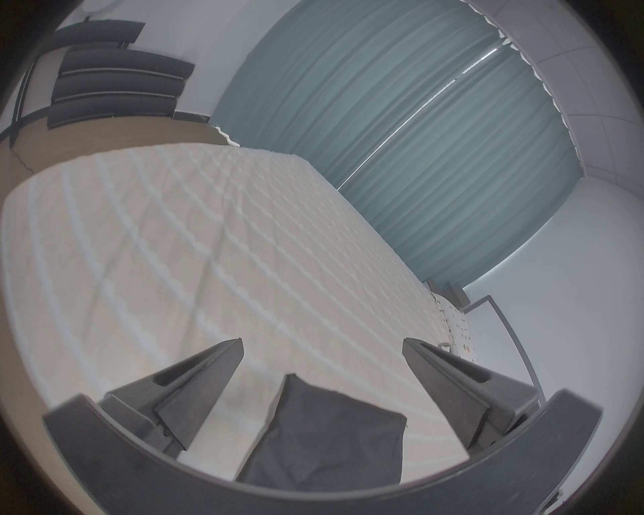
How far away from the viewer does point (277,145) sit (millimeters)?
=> It's 1438 mm away.
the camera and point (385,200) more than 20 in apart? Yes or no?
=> yes
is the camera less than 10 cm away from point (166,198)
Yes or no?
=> no
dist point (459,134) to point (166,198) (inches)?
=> Straight line: 72.7 in.
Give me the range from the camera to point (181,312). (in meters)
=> Roughly 0.181 m.
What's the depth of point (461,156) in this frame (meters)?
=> I'd estimate 1.080 m.
